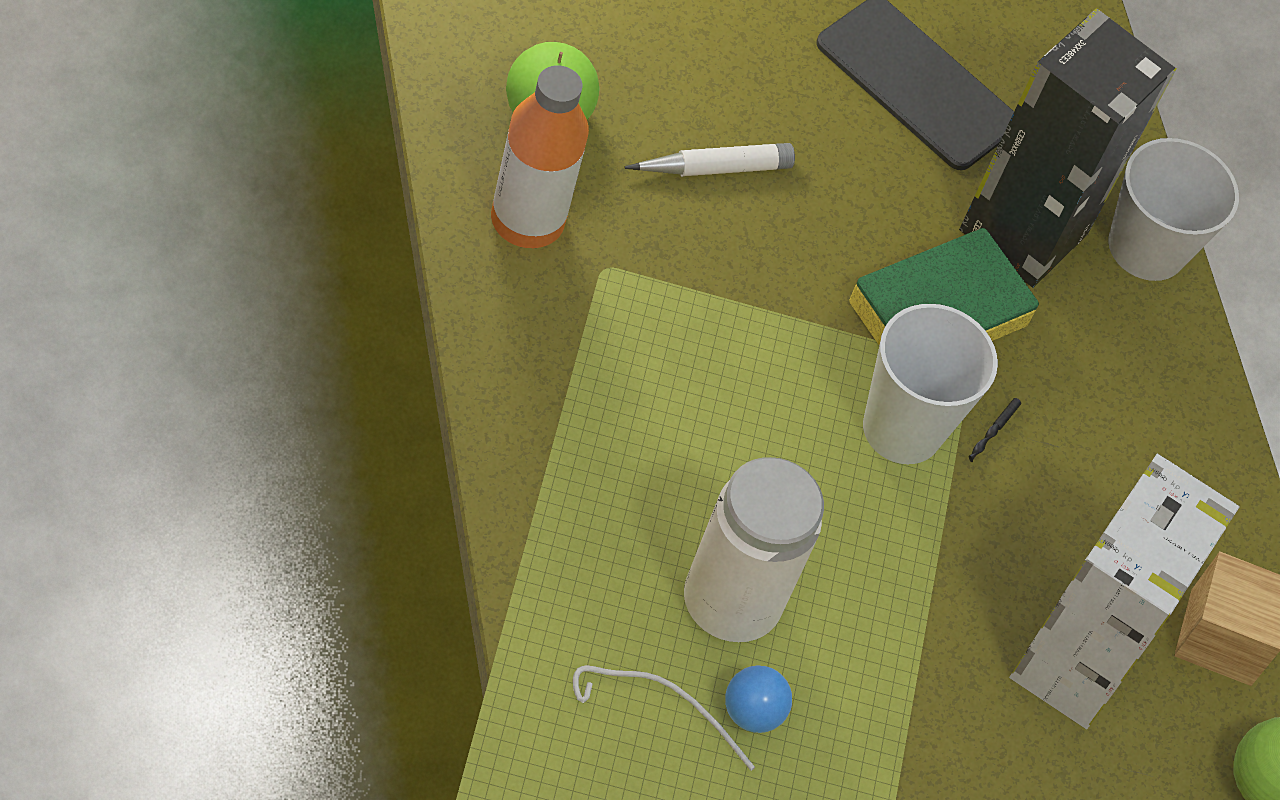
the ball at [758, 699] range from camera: 6 ft
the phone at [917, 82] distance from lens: 7 ft
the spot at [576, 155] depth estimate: 6 ft
